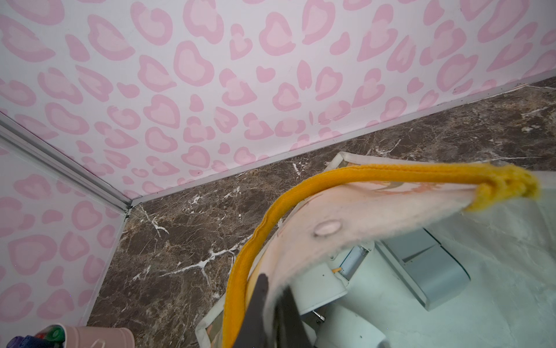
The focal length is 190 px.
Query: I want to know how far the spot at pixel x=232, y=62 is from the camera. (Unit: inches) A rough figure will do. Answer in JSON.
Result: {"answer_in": 14}
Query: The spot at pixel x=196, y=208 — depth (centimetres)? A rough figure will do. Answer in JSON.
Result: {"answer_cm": 48}
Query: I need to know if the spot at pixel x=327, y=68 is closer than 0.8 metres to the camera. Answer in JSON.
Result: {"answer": true}
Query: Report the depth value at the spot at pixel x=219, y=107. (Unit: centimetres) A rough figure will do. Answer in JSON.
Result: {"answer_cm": 42}
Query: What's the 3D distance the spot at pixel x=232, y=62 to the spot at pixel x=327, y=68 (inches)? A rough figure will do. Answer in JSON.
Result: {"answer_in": 7}
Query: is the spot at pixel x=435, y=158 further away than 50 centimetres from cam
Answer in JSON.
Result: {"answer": false}
